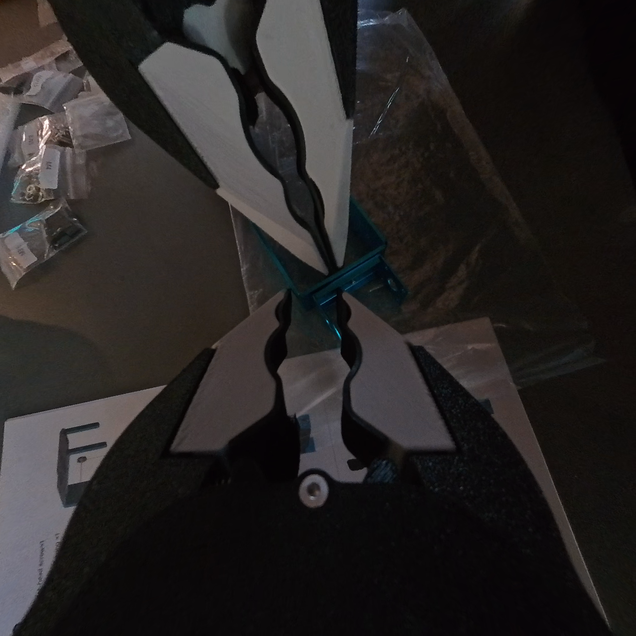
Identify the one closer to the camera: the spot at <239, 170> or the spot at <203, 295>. The spot at <239, 170>.
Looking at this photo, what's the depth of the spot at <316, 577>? 4.1 centimetres.
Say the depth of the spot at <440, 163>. 18.0 centimetres.
